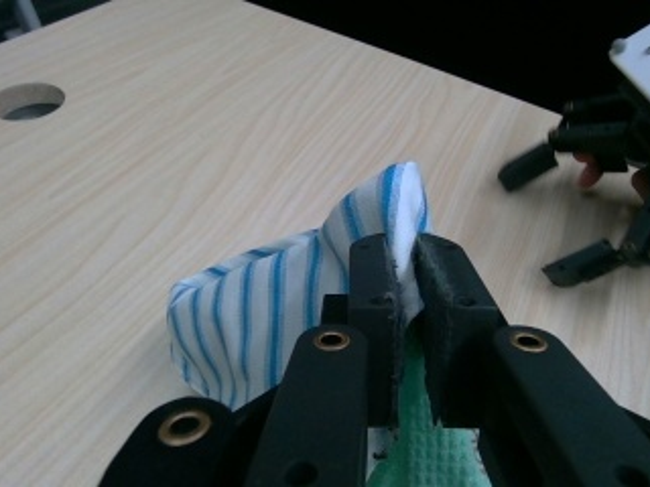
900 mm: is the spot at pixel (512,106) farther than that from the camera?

no

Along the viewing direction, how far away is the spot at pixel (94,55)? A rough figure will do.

around 391 mm

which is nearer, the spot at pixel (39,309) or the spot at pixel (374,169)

the spot at pixel (39,309)

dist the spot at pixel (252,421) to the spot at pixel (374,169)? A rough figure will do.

around 273 mm

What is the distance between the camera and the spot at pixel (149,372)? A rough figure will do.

around 217 mm

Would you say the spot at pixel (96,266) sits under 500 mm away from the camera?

yes

